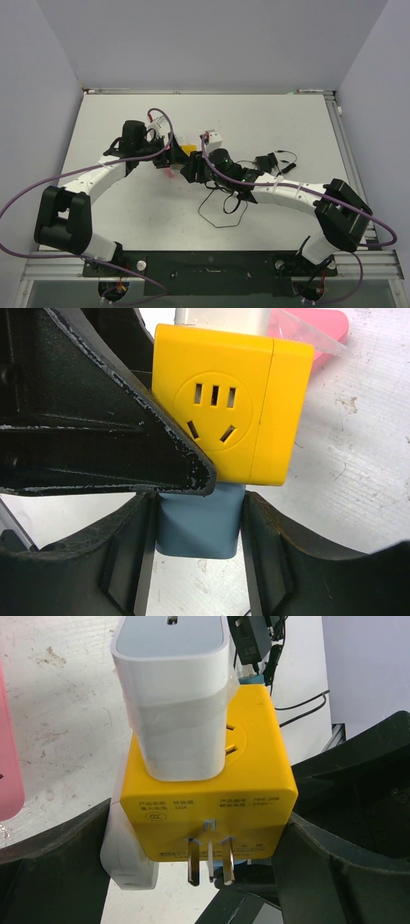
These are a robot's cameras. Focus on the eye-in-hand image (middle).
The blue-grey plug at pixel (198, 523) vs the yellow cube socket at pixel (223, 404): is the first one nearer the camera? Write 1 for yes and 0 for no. 0
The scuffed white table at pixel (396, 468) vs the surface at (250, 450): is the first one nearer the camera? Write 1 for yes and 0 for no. 0
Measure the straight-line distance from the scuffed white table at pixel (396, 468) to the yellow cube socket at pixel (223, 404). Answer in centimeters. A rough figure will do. 19
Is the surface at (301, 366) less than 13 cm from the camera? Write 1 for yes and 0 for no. 1
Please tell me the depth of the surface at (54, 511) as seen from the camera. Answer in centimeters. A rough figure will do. 40
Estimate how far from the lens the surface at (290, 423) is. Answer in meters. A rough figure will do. 0.11
